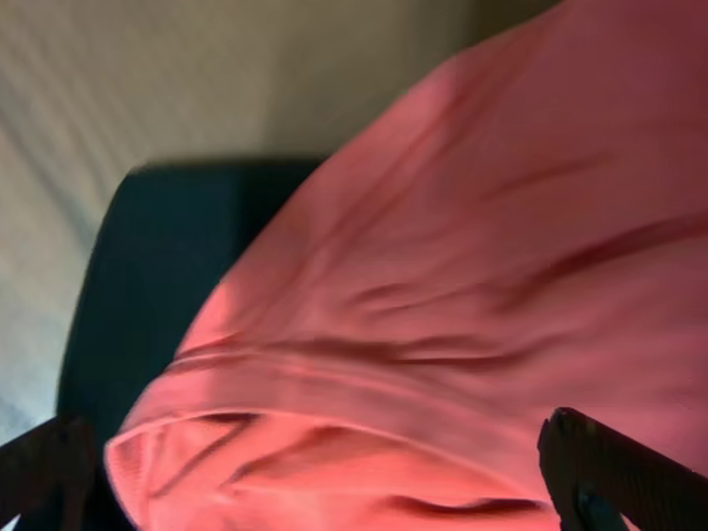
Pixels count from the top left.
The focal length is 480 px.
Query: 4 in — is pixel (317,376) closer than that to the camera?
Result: nope
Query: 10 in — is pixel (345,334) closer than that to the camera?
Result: yep
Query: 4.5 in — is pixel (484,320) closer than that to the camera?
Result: nope
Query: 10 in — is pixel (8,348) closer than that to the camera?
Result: yep
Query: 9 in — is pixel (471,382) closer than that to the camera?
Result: yep
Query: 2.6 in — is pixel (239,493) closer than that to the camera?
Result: nope
